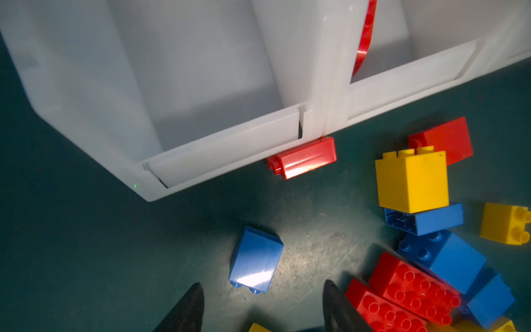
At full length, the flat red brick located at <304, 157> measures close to 44 mm.
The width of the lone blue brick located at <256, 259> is 34 mm.
